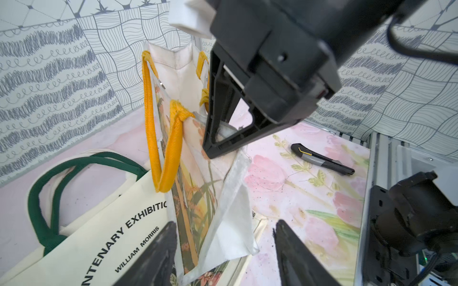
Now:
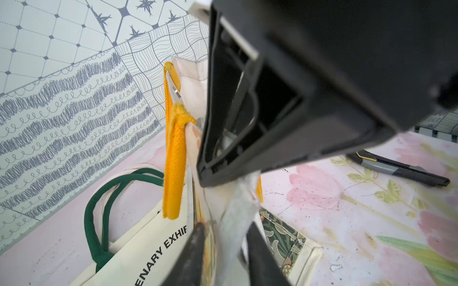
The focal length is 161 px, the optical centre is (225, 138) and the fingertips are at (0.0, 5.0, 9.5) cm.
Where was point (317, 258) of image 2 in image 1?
[263, 227]
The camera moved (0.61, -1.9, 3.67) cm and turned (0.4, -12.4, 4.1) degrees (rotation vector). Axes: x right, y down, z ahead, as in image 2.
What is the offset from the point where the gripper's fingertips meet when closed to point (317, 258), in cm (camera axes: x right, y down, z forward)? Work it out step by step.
Match in image 1: (263, 227)
Lens distortion: small
Without the rotation = (263, 227) rotated by (-0.4, 12.4, -4.1) degrees = (310, 232)
Shift in y = 232 - 258 = -26 px
Pixels from centre = 232 - 138 = 94 px
Depth = (focal length · move down - pixels from centre · move ahead) / shift = (161 · (-1.9) - 94 · 3.67) / (-26) = (-305.9 - 344.98) / (-26) = -650.88 / (-26) = 25.0 cm
Right of the camera ≈ 14.3 cm
Down from the camera ≈ 17.4 cm
From the fingertips = (right, down, depth) - fingertips = (14.3, 17.4, 25.0) - (0.0, 5.0, 9.5) = (14.3, 12.4, 15.5) cm
Would the fingertips close on that exact spot? no
